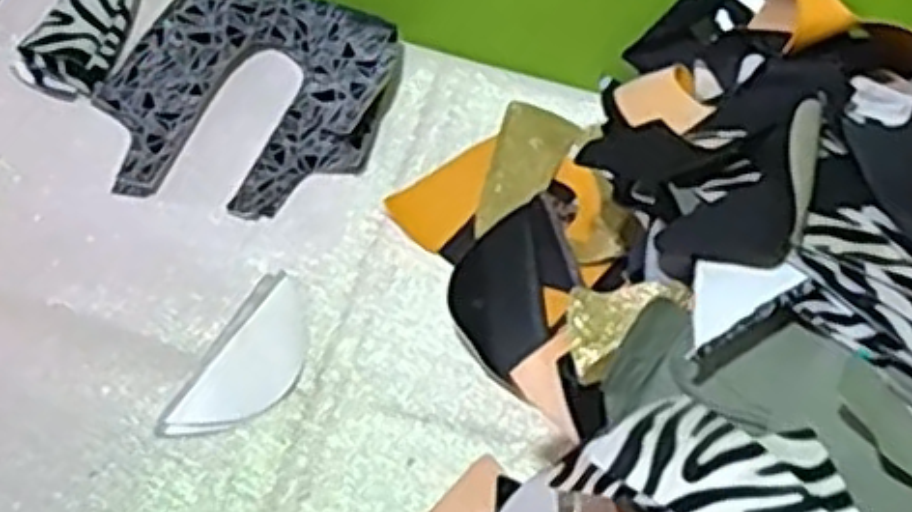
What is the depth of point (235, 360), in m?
0.678
